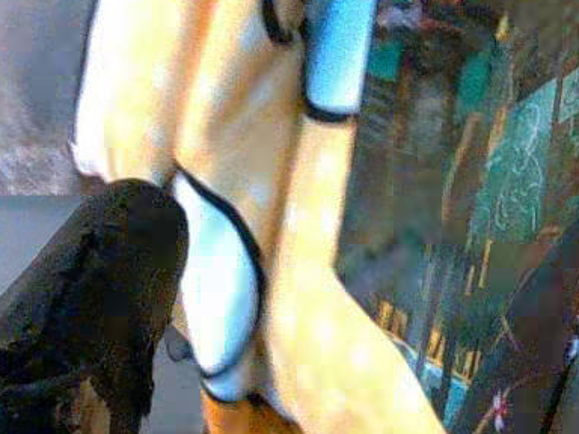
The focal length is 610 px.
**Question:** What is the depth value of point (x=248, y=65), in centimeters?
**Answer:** 22.6 cm

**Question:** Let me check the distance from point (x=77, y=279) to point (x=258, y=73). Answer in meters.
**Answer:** 0.167 m

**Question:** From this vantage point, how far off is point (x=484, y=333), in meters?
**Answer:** 0.104 m

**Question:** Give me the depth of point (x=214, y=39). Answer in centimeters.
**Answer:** 22.9 cm

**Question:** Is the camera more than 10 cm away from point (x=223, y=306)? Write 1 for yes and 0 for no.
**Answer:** 1

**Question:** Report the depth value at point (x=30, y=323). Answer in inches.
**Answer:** 2.6 in

